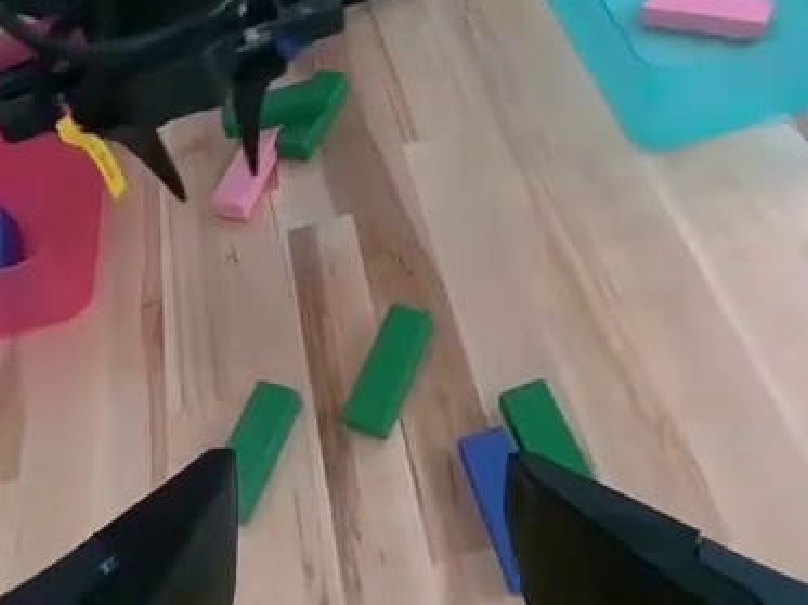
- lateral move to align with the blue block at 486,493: Right 64 millimeters.
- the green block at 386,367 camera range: 380 millimeters.
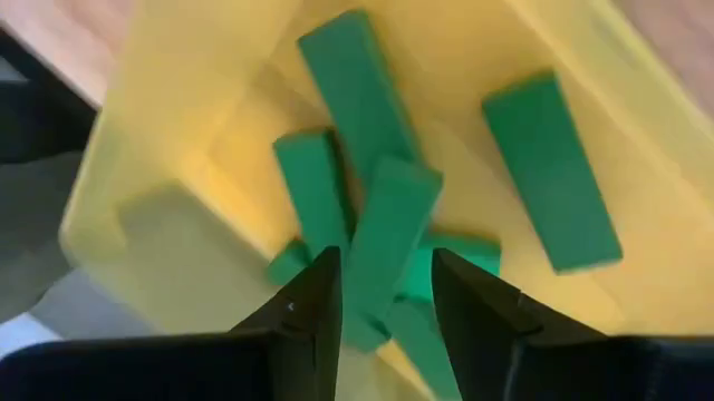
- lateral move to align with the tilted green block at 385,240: Left 2 millimeters.
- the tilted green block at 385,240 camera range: 145 millimeters.
